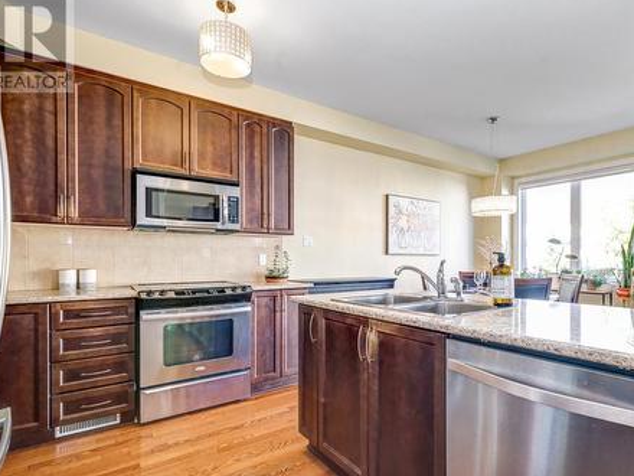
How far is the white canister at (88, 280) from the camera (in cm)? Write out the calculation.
Opposite edges: (87, 268), (87, 289)
Real size ≈ 15.4 cm
Size in pixels = 289 - 268 = 21 px
Focal length ≈ 360 px
Depth = focal length · real size / size in pixels = 360 · 15.4 / 21 = 264.0 cm
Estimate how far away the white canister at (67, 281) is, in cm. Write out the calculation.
Opposite edges: (68, 268), (68, 291)
Real size ≈ 16.0 cm
Size in pixels = 291 - 268 = 23 px
Depth = focal length · real size / size in pixels = 360 · 16.0 / 23 = 250.4 cm
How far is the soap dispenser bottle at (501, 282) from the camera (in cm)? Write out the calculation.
Opposite edges: (501, 251), (503, 306)
Real size ≈ 26.6 cm
Size in pixels = √((503 - 501)² + (306 - 251)²) = 55 px
Depth = focal length · real size / size in pixels = 360 · 26.6 / 55 = 174.1 cm
